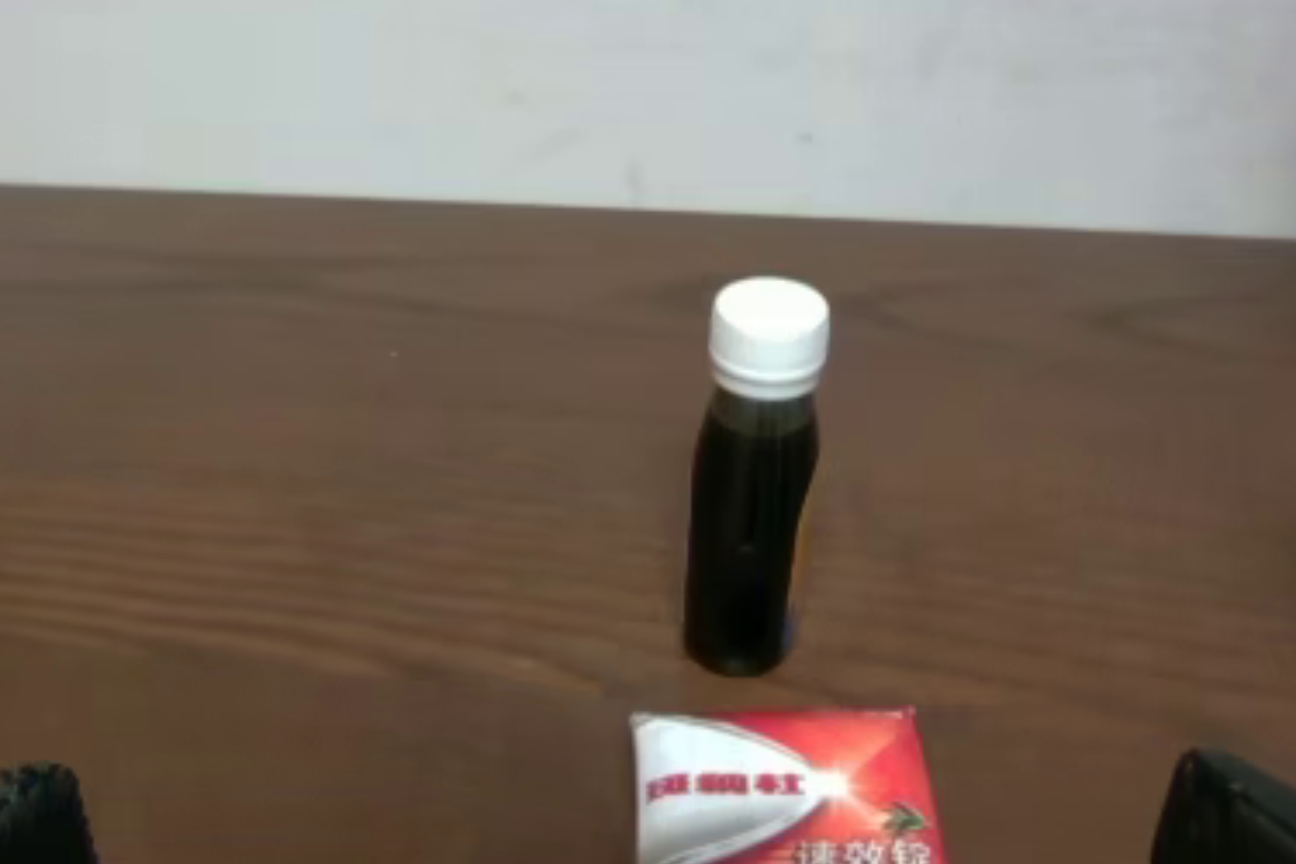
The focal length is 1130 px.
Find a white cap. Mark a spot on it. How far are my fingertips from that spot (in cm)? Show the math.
Where the fingertips would meet: pixel (587, 814), depth ~ 9.5 cm
White cap: pixel (772, 312), depth ~ 28.0 cm
Ahead = object depth - fingertip depth = 28.0 - 9.5 = 18.5 cm
Right of the fingertips ~ 4.4 cm
Down from the fingertips ~ -6.0 cm
Total distance = sqrt(ahead**2 + right**2 + down**2) = sqrt(18.5**2 + 4.4**2 + (-6.0)**2) = 19.9 cm
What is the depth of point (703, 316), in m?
0.52
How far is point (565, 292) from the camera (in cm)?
53.7
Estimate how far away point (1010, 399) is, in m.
0.46
